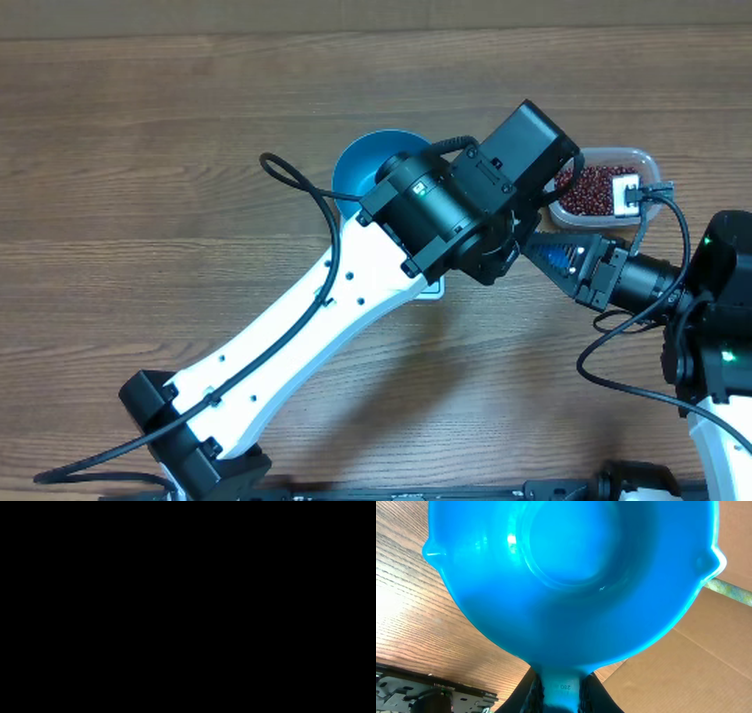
Can you measure the bright blue scoop at <569, 578> to the point at <593, 540>? Measure in centimetres. Use a full sentence.
The actual distance between the bright blue scoop at <569, 578> and the point at <593, 540> is close to 2.4cm.
Can you measure the point at <480, 518> to the point at <612, 531>? Measure in centimetres. Use a full sentence.
The actual distance between the point at <480, 518> and the point at <612, 531> is close to 6.3cm.
Can you measure the point at <432, 702> to the point at <391, 534>? Measure in centimetres. Use a full sentence.
The actual distance between the point at <432, 702> and the point at <391, 534> is close to 27.8cm.
Can you measure the point at <565, 676> to the point at <568, 643>? Measure in centimetres. Use a full sentence.
The actual distance between the point at <565, 676> and the point at <568, 643> is close to 1.6cm.
The bright blue scoop at <569, 578> — depth? Measure in centimetres. Use a full sentence.
Looking through the camera, the bright blue scoop at <569, 578> is about 10.9cm away.
From where this photo was taken, how far away is the point at <432, 702>? Measure in centimetres. Use a full sentence.
Relative to the camera, the point at <432, 702> sits at a depth of 33.4cm.
Depth-wise, how much farther is the point at <391, 534> than the point at <480, 518>? Measure in centimetres. Use a full sentence.
The point at <391, 534> is more remote from the camera than the point at <480, 518> by 15.6cm.
Camera distance of the point at <565, 676>? Measure in centimetres. Use a full sentence.
The range from the camera to the point at <565, 676> is 7.5cm.
